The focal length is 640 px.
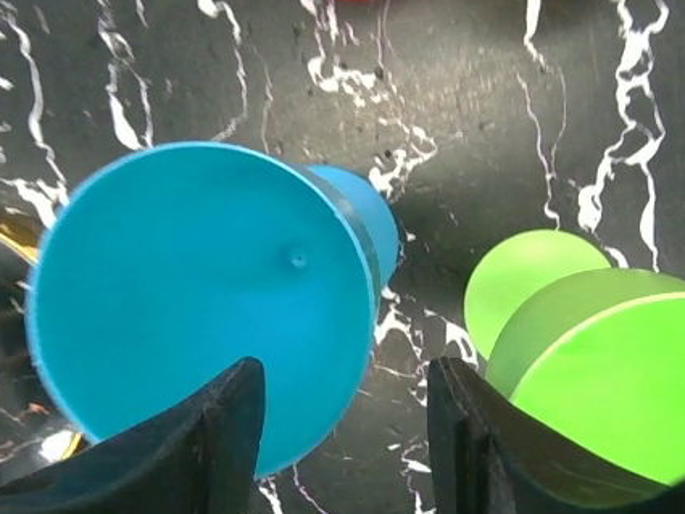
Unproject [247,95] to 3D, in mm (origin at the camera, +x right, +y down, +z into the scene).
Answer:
(-44, -75, 305)

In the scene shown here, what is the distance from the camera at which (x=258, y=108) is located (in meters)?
0.305

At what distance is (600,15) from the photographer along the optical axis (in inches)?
11.04

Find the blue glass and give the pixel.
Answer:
[194, 300]

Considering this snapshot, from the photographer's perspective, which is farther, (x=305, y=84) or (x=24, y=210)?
(x=24, y=210)

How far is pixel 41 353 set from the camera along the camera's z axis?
0.505ft

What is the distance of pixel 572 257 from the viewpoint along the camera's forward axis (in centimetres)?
29.5

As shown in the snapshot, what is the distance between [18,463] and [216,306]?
0.615 feet

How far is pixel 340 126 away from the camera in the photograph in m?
0.302

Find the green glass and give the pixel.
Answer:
[669,381]

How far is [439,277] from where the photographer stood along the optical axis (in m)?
0.306

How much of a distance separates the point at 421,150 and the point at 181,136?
0.376ft

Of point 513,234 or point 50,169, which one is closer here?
point 513,234

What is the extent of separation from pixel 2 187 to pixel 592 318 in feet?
0.978

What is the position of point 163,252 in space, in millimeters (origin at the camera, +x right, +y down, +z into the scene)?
(-54, -1, 195)

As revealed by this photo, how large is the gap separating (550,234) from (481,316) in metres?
0.051

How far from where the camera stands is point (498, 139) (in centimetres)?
29.4

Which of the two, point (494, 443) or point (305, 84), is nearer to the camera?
point (494, 443)

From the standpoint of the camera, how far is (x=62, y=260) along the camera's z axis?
6.22 inches
